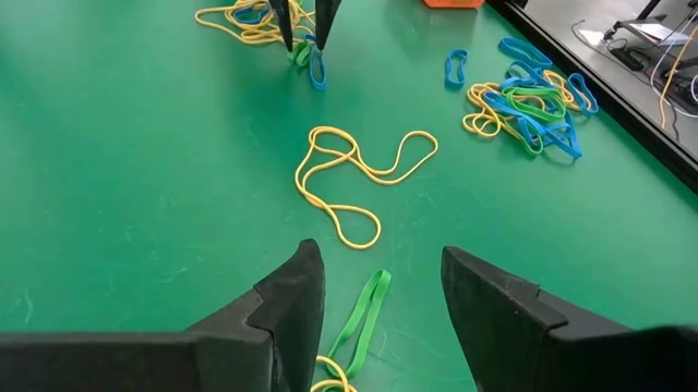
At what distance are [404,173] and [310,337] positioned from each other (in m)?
0.233

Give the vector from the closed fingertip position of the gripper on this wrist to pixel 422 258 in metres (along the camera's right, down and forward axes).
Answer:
(0.039, 0.025, 0.147)

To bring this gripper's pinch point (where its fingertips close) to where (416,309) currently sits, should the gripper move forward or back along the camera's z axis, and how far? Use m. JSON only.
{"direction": "forward", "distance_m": 0.122}

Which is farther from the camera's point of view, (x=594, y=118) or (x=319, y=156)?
(x=594, y=118)

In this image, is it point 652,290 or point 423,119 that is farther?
point 423,119

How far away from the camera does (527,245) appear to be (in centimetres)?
27.8

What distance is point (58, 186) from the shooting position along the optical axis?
24.5cm

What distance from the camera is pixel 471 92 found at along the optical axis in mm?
383

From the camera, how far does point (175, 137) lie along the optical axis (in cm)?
28.8

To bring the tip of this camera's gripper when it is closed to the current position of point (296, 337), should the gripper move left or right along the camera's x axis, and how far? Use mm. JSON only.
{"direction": "left", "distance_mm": 22}

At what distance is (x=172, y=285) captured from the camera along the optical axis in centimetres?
21.6

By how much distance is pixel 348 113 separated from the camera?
34.0cm

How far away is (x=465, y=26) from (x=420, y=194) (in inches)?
12.93

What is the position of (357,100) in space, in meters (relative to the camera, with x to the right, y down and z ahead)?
(0.004, -0.098, 0.354)

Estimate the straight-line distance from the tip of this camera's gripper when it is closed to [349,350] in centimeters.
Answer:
12.3

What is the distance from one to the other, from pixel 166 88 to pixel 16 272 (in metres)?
0.186

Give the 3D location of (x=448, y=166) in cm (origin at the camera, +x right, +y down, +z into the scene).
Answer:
(8.6, -2.9, 31.8)

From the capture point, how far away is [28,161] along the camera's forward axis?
0.253 meters

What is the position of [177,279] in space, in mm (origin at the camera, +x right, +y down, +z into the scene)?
(-110, 51, 219)

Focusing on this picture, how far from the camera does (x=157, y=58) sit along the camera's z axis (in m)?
0.346

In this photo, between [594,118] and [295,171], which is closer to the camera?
[295,171]

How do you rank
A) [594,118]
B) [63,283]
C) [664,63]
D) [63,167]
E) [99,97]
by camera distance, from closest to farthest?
[63,283] < [63,167] < [99,97] < [594,118] < [664,63]

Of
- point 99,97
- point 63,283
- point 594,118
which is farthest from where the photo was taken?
point 594,118

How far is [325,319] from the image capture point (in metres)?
0.218

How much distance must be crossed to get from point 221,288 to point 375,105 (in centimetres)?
22.7

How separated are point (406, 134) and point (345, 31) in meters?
0.186

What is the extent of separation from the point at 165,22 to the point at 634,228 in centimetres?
51.0
